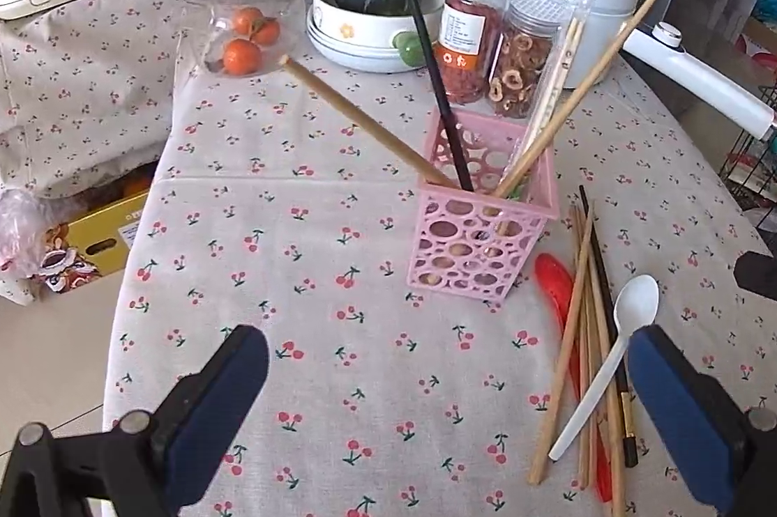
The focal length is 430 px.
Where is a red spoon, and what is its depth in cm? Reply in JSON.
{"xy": [552, 277], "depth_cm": 30.3}
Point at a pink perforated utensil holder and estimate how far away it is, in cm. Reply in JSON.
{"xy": [471, 246], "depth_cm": 24.7}
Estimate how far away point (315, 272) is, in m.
0.281
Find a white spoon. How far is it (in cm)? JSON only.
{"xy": [637, 303], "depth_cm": 29.4}
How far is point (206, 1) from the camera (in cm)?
34.4
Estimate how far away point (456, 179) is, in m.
0.297
